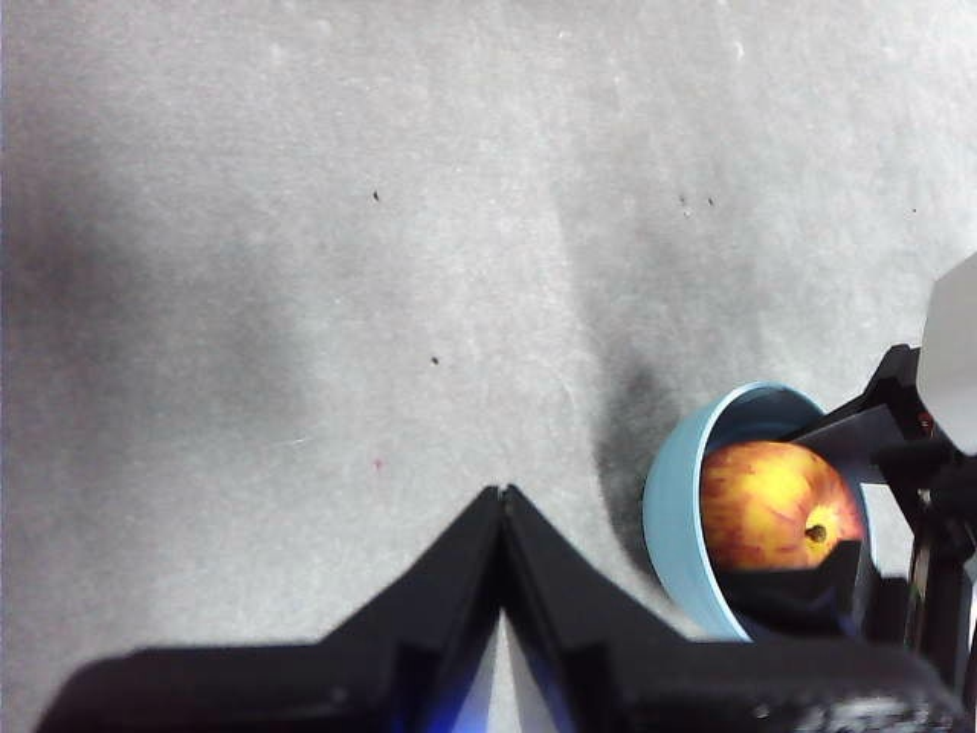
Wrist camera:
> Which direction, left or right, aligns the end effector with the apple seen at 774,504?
right
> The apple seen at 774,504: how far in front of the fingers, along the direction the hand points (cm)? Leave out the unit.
13.5
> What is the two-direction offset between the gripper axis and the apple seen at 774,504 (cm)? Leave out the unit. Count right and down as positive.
(10.8, 7.7)
